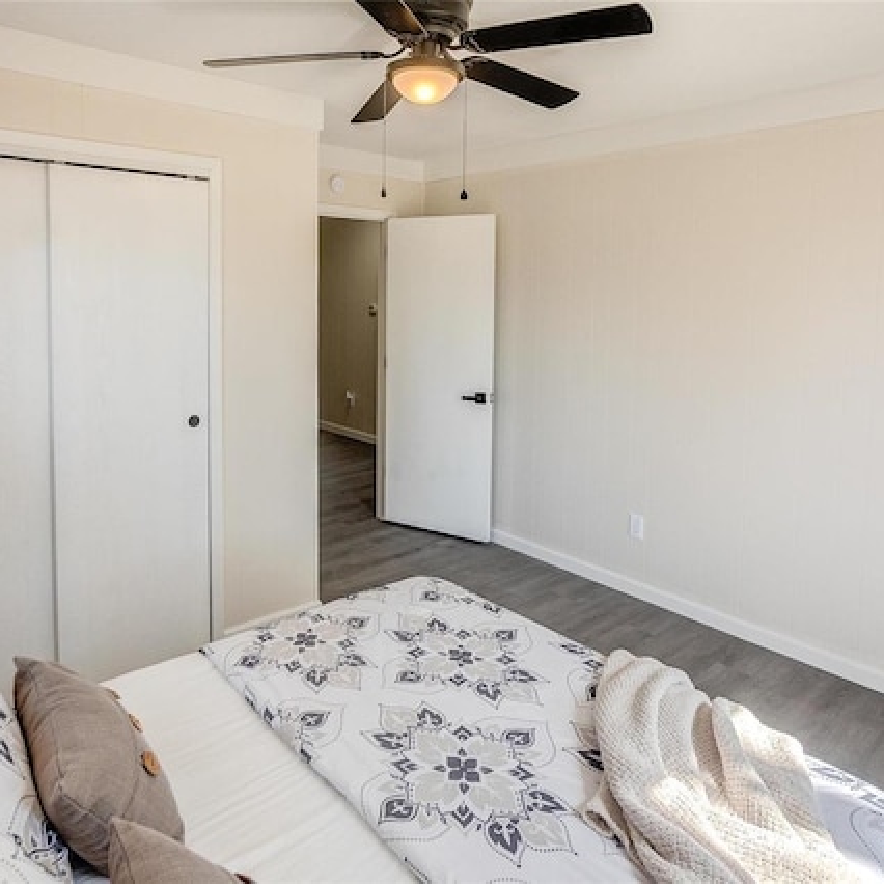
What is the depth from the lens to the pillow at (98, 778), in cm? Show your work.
Edges: (14, 658), (108, 873)
Physical size across the view ≈ 40.0 cm
Apparent size = √((108 − 14)² + (873 − 658)²) = 235 px
Focal length ≈ 740 px
Depth = focal length × physical size ÷ apparent size = 740 × 40.0 ÷ 235 = 126.0 cm
